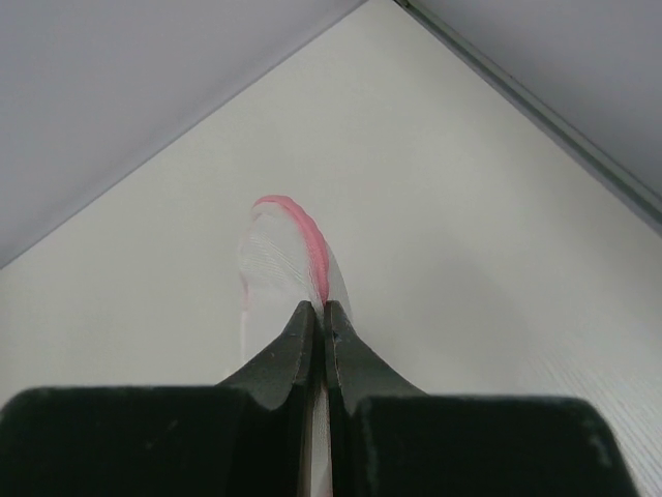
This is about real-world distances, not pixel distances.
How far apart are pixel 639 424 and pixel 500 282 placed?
0.473 ft

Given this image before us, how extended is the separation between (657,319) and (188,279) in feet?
1.630

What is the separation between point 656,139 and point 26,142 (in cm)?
79.9

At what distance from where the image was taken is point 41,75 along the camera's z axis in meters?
0.557

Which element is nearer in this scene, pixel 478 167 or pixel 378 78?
pixel 478 167

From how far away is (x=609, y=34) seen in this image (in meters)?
0.321

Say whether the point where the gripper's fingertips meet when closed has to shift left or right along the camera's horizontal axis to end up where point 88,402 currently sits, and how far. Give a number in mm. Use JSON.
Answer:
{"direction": "left", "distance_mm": 16}

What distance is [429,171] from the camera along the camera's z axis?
0.453 meters

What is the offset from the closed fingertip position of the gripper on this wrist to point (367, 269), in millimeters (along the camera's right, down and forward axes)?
(43, -1, 285)

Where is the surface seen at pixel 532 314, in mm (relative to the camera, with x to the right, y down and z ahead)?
(176, 54, 351)

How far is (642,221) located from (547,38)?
0.639 feet

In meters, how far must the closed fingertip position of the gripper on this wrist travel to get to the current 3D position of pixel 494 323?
0.263

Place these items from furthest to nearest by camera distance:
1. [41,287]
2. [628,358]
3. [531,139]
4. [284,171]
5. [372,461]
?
[41,287], [284,171], [531,139], [628,358], [372,461]

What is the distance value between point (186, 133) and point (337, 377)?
2.228 feet

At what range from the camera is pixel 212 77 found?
2.156ft

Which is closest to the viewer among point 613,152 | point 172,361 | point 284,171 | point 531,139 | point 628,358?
point 628,358

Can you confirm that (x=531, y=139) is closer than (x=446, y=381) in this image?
No

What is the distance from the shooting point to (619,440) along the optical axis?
0.294 m

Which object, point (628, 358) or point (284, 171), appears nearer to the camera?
point (628, 358)

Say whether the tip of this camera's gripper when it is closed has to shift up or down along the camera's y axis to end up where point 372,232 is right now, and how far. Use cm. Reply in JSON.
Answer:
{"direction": "up", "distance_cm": 4.2}

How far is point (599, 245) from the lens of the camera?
35.2 cm

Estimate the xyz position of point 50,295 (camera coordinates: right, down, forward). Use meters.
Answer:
(-0.454, 0.070, 0.648)

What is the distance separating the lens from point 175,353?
49.3 centimetres

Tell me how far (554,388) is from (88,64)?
27.25 inches

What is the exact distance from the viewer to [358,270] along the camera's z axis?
1.436 feet

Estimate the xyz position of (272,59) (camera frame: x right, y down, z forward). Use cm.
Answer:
(-9.7, -31.9, 66.8)

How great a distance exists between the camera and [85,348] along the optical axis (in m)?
0.563
